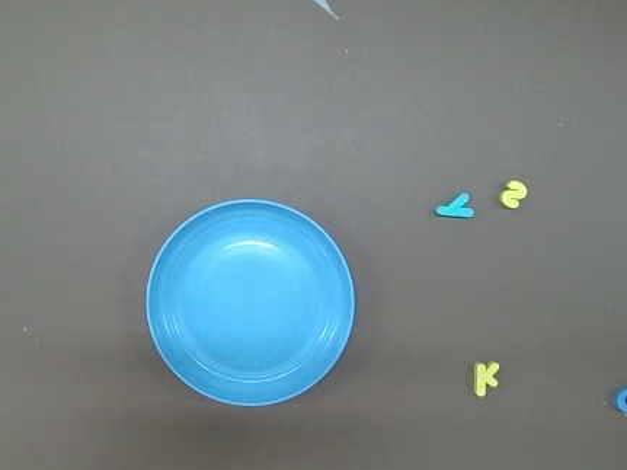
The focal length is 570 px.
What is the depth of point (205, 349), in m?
0.558
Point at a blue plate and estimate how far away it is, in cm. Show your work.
Position in the image: (249, 284)
Endpoints: (147, 302), (354, 302)
Size in the image = 354 − 147 = 207 px
Real size ≈ 19.6 cm
Depth = focal length × real size ÷ size in the image = 570 × 19.6 ÷ 207 = 54.0 cm
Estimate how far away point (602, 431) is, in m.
0.559
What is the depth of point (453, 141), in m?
0.533
